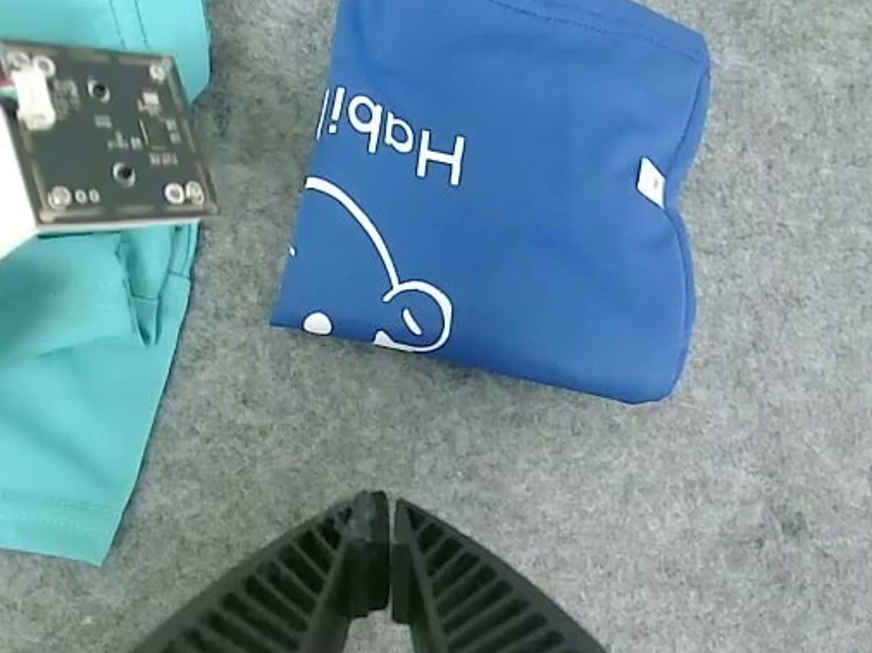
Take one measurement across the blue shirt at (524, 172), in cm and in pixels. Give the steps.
Actual size ≈ 14.3 cm
Edges: (317, 128), (678, 206)
Apparent size = √((678 − 317)² + (206 − 128)²) = 369 px
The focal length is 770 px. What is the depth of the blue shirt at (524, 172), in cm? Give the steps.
Depth = focal length × actual size / apparent size = 770 × 14.3 / 369 = 29.8 cm
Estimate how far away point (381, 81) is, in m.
0.29
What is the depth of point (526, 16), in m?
0.31
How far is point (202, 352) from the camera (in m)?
0.28
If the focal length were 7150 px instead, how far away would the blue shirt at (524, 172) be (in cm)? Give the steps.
Depth = focal length × actual size / apparent size = 7150 × 14.3 / 369 = 277.1 cm
